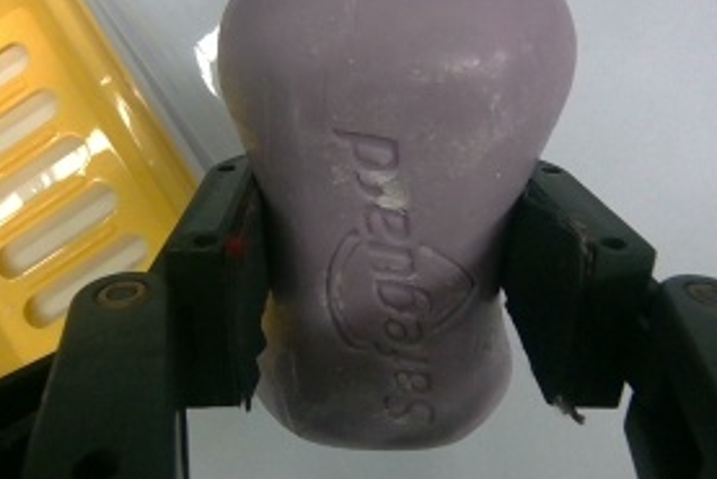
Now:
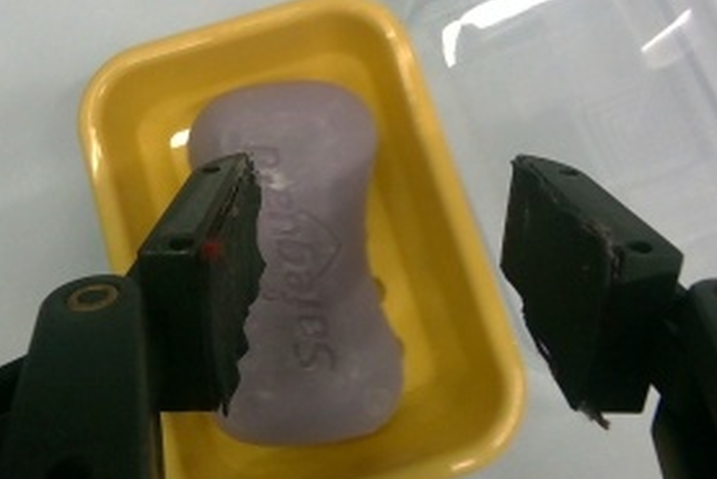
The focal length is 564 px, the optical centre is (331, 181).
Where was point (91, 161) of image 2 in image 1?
out of view
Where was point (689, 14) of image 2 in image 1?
out of view
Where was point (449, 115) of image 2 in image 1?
[155, 7]
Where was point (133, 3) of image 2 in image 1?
out of view
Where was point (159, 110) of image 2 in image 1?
out of view
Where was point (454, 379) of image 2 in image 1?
hidden
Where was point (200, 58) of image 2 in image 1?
out of view
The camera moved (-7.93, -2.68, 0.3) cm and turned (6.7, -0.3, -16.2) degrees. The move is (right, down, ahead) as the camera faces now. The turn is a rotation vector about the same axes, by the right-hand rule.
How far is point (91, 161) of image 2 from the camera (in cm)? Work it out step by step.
Same point in image 1: out of view, so can't triangulate
Depth ≈ 14.5 cm
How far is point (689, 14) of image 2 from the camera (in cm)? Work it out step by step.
Same point in image 1: out of view, so can't triangulate
Depth ≈ 18.9 cm
